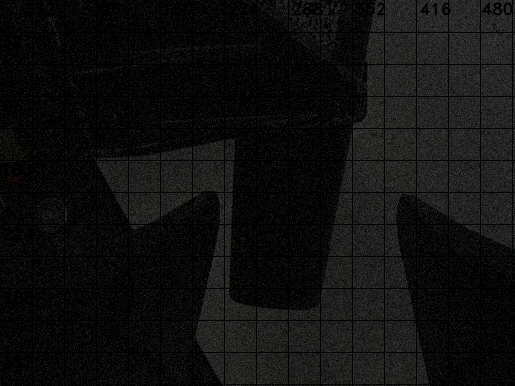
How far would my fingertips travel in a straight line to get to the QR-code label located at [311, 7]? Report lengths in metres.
About 0.070 m from the QR-code label located at [311, 7].

